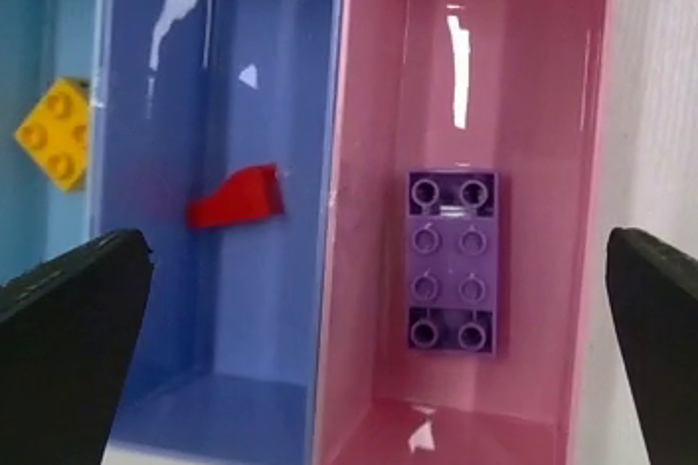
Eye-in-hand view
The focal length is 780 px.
Should a gripper that must stay clear of the purple brick at (455,200) avoid moving right from the yellow brick at (50,135), as seen by the camera? Yes
Where should a text box go to avoid covering the pink tray at (471,66), left or right? Left
